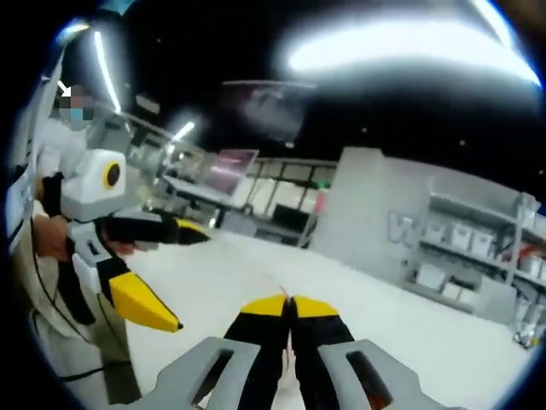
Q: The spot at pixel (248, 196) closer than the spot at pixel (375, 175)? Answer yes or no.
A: No.
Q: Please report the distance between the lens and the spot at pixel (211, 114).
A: 0.85 meters.
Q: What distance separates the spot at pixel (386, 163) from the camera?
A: 2.82 meters.
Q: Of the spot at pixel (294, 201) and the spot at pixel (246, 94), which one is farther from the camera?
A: The spot at pixel (294, 201).
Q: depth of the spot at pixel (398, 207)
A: 2.50 meters.
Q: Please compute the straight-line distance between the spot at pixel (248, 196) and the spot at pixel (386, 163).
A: 3.93 meters.
